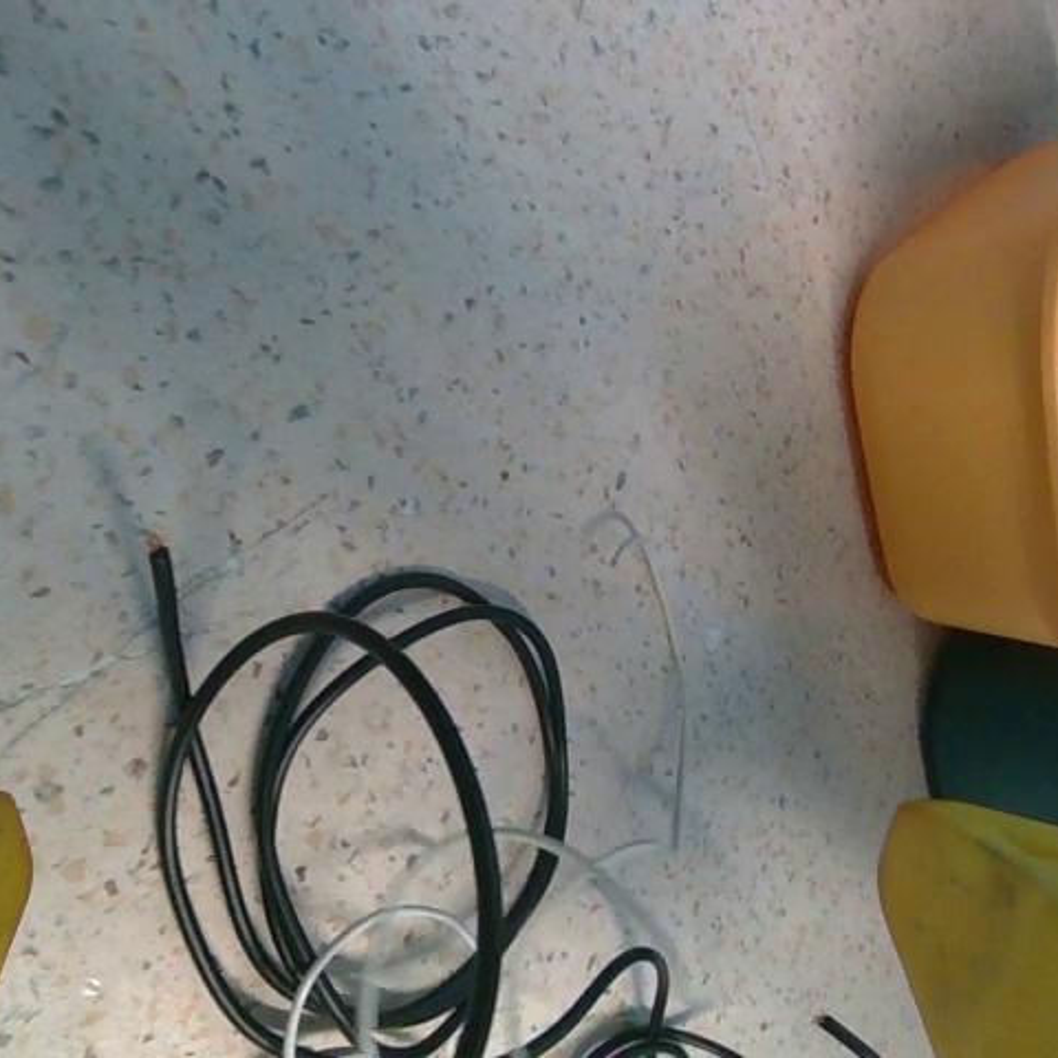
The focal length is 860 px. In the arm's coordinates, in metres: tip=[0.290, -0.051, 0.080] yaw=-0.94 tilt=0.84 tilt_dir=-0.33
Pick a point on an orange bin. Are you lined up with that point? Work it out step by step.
Orange bin: pixel (999, 325)
Spot straight below the gripper: (183, 722)
Error right in the picture ~ 0.223 m
Error up in the picture ~ 0.088 m
Picture right, in the arm's axes = (cos(yaw), sin(yaw)) = (cos(-0.94), sin(-0.94)) = (0.590, -0.808)
Picture up, in the arm's axes = (-sin(yaw), cos(yaw)) = (0.808, 0.590)
Move = error right * picture right + error up * picture up = 0.223 * (0.590, -0.808) + 0.088 * (0.808, 0.590) = (0.203, -0.128) m
New position = tip + move = (0.290, -0.051) + (0.203, -0.128) = (0.493, -0.179) m
Distance to move = sqrt(0.203**2 + (-0.128)**2) = 0.240 m
Lined up (within 0.02 m)? 0.240 >= 0.02, so no
